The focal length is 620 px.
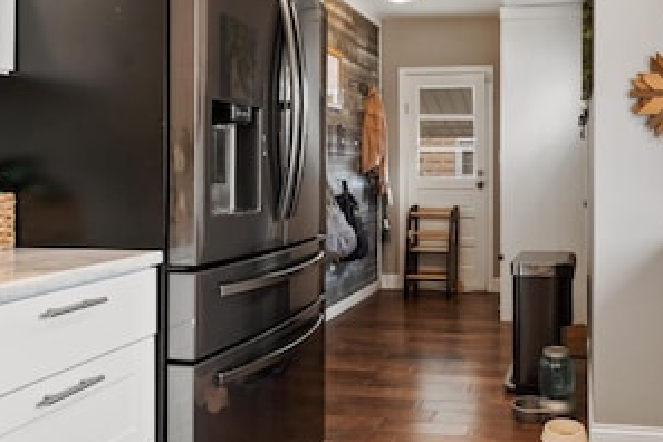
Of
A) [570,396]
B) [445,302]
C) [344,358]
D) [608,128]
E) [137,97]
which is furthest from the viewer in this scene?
[445,302]

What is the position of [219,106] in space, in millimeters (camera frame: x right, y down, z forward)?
(-281, -314, 1749)

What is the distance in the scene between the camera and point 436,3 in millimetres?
5026

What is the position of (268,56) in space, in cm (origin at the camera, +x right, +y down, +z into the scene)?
(-17, -50, 191)

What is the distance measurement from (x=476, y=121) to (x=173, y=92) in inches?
168

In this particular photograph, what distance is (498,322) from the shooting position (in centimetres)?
441

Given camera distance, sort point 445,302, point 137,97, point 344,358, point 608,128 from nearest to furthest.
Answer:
point 137,97 < point 608,128 < point 344,358 < point 445,302

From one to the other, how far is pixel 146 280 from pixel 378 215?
4006 millimetres

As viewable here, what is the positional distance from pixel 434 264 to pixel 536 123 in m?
1.84

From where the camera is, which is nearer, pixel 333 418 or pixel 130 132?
pixel 130 132

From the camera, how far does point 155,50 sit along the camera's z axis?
5.47ft

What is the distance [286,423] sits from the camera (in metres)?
2.11

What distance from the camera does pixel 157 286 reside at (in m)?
1.70

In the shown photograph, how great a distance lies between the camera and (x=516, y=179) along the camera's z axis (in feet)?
14.5

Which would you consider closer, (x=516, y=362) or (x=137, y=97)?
(x=137, y=97)

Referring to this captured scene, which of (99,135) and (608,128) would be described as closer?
(99,135)

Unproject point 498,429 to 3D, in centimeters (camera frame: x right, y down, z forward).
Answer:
(72, 88, 260)

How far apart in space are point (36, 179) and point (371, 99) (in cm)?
369

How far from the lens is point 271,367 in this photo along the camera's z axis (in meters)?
1.99

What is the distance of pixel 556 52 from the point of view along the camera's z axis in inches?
166

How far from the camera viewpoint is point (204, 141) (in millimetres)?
1668

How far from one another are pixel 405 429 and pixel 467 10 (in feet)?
12.4

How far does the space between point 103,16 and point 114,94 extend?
0.67 ft
